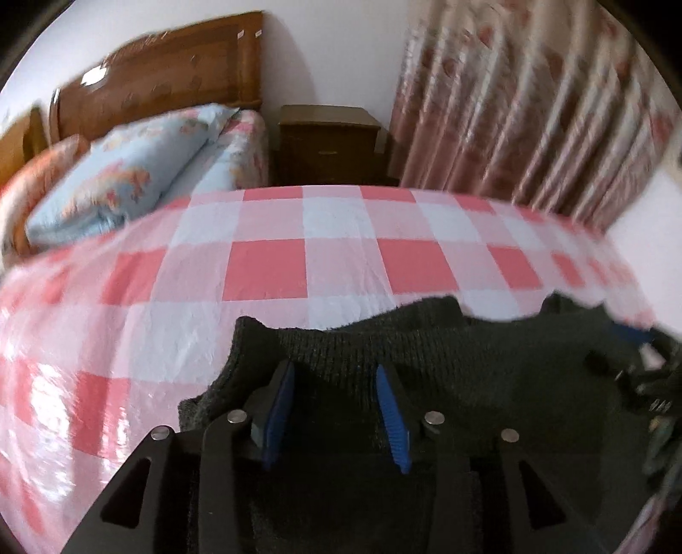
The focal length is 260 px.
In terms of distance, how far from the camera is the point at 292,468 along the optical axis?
8.3 centimetres

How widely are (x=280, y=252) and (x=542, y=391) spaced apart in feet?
0.626

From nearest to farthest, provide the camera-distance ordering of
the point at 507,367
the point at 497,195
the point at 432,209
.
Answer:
1. the point at 507,367
2. the point at 432,209
3. the point at 497,195

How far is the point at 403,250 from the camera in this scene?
7.60 inches

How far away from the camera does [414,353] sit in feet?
0.401

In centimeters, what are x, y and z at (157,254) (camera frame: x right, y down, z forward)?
(-13.8, -3.1, 16.6)

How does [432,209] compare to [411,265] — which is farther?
[432,209]

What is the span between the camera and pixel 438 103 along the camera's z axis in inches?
33.45

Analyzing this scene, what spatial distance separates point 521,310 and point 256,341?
7.52 inches

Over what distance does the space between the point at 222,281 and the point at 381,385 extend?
0.117 meters

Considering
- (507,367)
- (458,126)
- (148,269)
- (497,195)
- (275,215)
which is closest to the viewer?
(507,367)

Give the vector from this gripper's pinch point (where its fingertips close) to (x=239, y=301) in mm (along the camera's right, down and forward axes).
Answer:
(-59, -31, 22)

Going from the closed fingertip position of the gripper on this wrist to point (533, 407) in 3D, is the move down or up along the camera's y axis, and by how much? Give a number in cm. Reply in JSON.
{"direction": "down", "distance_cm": 2.6}

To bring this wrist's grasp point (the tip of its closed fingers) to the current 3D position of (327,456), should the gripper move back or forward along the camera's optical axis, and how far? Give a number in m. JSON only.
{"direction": "back", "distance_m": 0.041}

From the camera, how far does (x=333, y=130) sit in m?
1.074

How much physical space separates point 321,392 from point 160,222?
20.0 cm

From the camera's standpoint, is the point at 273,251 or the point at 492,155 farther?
the point at 492,155

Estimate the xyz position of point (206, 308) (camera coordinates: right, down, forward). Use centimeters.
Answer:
(-7.9, 0.8, 14.5)

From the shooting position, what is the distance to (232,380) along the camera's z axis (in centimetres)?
9.3

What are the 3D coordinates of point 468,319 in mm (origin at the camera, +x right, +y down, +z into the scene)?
(84, 16, 153)

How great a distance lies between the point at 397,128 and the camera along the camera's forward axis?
1198mm

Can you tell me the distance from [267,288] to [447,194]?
0.221 metres

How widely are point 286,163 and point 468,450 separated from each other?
1363mm

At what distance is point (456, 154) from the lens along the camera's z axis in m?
0.844

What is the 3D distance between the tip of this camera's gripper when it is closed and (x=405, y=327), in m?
0.042

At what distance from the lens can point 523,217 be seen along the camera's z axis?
0.861ft

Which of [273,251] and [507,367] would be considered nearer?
[507,367]
